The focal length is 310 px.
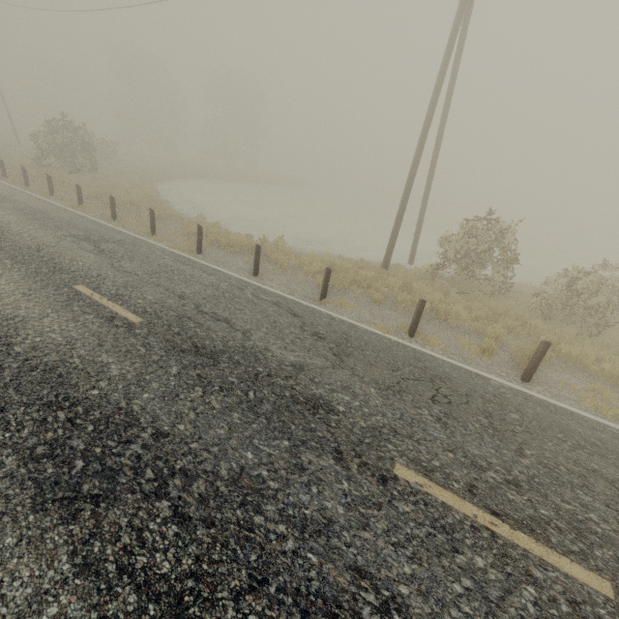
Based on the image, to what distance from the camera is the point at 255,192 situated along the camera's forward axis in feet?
109

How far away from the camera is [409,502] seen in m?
3.55

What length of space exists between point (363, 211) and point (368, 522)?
113ft

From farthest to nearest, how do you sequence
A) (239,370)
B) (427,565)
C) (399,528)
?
(239,370), (399,528), (427,565)

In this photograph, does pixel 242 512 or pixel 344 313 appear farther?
pixel 344 313

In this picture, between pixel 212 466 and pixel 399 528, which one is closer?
pixel 399 528

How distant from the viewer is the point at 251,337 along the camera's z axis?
6184mm

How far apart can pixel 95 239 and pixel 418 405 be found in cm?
1070

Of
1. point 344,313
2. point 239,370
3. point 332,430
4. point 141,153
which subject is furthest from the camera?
point 141,153

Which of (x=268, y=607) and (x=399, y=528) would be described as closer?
(x=268, y=607)

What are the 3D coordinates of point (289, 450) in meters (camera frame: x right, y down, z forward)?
(-0.25, 1.79, 3.93)

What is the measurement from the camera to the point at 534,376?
711cm

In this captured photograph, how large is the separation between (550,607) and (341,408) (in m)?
2.84

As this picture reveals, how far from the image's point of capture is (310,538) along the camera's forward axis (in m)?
3.06

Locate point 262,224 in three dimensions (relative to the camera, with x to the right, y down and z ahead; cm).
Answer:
(-286, -516, 1886)

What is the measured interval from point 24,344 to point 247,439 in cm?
402

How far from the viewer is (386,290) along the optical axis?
394 inches

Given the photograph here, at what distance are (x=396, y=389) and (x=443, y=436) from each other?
3.56 feet

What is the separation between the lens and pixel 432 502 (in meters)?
3.59

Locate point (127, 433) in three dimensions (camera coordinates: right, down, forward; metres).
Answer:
(-2.23, 1.52, 3.79)

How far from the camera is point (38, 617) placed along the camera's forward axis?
2336 mm

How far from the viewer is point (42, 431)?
3662mm
